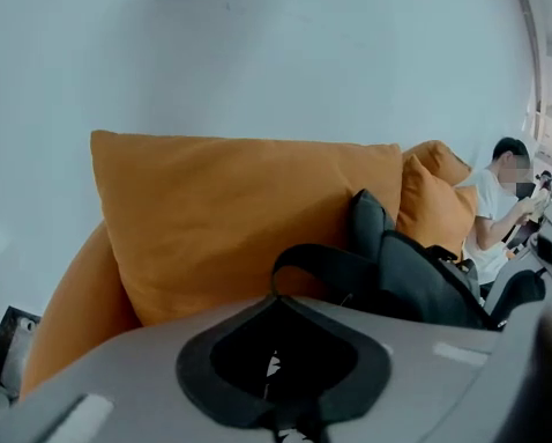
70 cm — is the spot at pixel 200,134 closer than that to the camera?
yes
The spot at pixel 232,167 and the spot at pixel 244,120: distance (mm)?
Just about 183 mm.
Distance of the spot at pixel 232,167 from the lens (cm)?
Close to 20.0 cm.
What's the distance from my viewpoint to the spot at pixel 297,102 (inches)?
It's 12.6 in away.
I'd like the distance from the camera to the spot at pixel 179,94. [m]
Maybe 0.256 m.
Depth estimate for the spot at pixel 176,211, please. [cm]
It's about 17.8 cm away.
